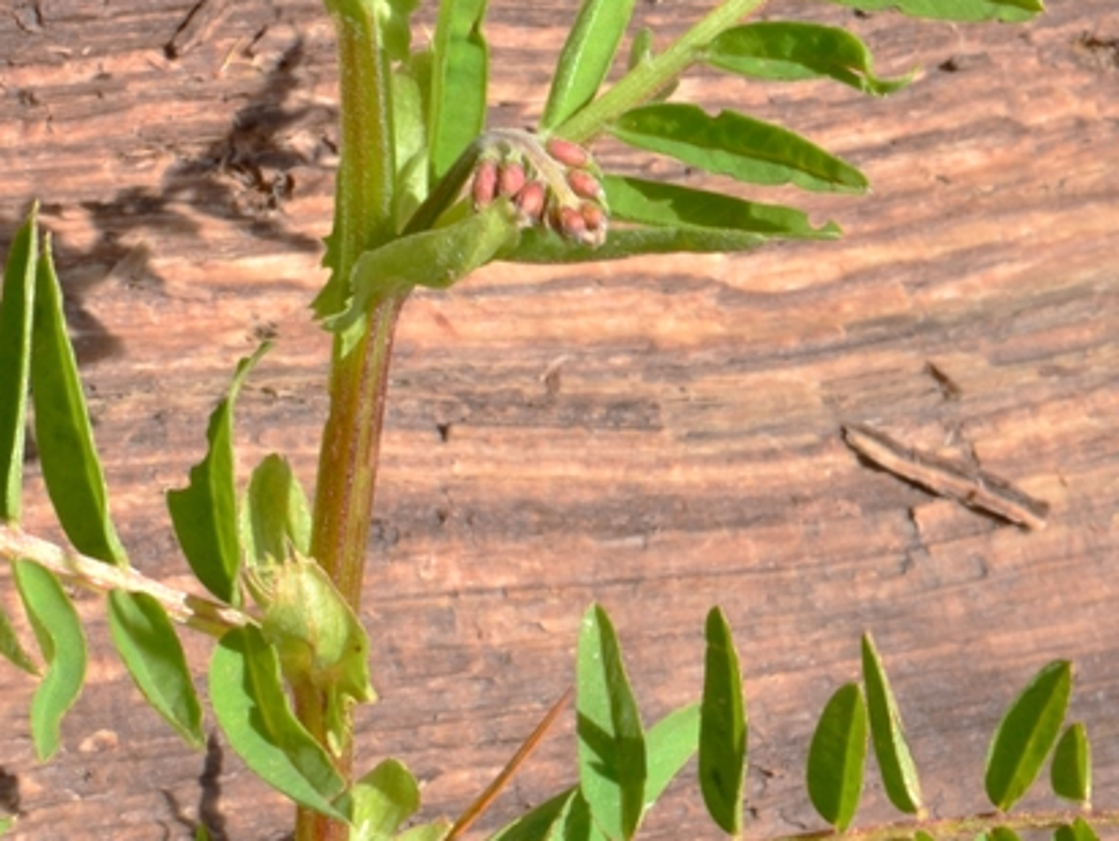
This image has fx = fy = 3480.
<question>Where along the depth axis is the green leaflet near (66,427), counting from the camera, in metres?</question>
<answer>approximately 0.335 metres</answer>
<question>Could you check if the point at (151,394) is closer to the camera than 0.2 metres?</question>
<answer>no</answer>
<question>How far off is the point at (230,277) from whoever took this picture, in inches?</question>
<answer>approximately 17.0 inches</answer>
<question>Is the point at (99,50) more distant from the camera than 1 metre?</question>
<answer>no</answer>
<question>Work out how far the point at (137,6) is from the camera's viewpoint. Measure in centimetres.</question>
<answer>approximately 43.8 centimetres</answer>
